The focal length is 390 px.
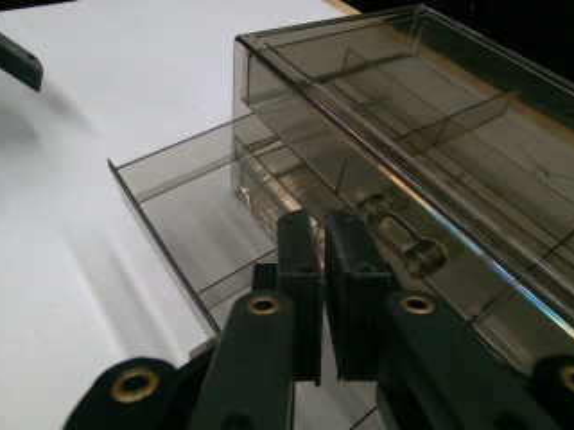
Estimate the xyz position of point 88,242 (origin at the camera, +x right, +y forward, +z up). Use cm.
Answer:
(-11.3, 22.1, -1.6)

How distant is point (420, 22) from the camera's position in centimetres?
23.7

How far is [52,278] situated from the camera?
0.669 feet

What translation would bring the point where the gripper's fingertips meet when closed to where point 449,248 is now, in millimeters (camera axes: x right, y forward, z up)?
(45, 15, -4)

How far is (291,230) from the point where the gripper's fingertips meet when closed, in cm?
2.1

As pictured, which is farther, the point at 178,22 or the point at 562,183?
the point at 178,22

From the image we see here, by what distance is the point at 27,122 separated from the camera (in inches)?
11.06

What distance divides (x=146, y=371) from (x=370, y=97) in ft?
0.653

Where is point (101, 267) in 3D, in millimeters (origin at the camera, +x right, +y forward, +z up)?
(-101, 211, -29)

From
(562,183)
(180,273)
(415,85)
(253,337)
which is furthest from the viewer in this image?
(415,85)

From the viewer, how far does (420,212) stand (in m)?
0.131

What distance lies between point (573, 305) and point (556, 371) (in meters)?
0.060

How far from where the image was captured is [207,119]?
30.7 cm

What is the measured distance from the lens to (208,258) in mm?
223

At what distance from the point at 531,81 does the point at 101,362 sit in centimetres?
25.9

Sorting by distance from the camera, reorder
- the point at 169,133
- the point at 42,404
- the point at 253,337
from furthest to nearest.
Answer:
the point at 169,133, the point at 42,404, the point at 253,337

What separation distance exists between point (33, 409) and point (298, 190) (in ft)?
0.494

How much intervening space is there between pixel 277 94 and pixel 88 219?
0.459ft

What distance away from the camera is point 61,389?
17.0cm

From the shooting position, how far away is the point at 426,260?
0.128 m

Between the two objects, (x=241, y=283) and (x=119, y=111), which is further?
(x=119, y=111)

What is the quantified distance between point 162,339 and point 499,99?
213 millimetres

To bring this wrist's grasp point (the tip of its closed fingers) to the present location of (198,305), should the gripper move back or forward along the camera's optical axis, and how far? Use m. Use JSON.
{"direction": "forward", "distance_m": 0.026}

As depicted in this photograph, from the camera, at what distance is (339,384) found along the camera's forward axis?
18.6 centimetres

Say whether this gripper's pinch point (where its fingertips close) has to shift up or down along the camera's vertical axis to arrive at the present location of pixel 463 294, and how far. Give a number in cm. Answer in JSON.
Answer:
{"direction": "down", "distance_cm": 2.0}

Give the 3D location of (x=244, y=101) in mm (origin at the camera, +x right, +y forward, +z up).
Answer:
(-22, 199, 58)

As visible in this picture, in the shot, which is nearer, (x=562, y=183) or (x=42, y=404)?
(x=42, y=404)
